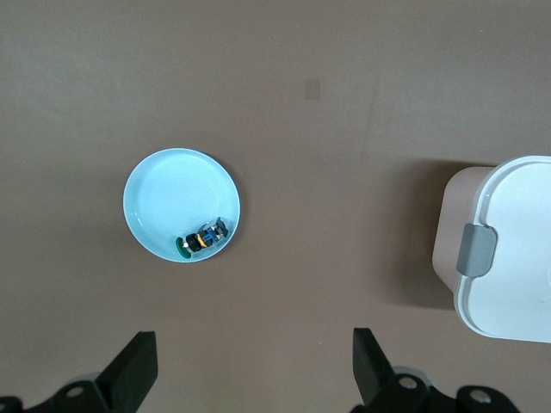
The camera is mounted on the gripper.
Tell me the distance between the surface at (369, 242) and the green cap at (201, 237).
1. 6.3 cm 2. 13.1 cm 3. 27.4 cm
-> 3
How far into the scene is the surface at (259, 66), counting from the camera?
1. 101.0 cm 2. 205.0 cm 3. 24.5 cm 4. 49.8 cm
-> 4
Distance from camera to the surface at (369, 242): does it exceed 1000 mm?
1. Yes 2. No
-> 2
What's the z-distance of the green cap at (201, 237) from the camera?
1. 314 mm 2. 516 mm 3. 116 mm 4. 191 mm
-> 2
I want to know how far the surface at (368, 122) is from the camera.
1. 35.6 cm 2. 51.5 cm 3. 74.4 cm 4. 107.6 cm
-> 2
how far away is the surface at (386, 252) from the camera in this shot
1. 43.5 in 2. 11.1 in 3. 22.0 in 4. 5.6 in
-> 3
